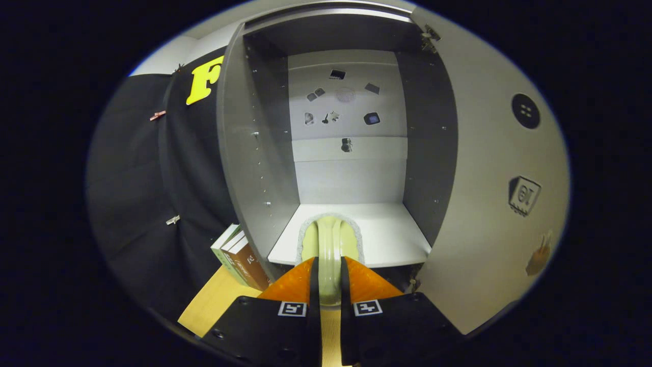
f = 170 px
> What distance is point (199, 133) from the camera at (centimeters)?
55.6
> Between point (368, 135) and point (403, 264), what's closest to the camera?
point (403, 264)
> What distance separates point (261, 237) from the camera (centimeters)?
28.9
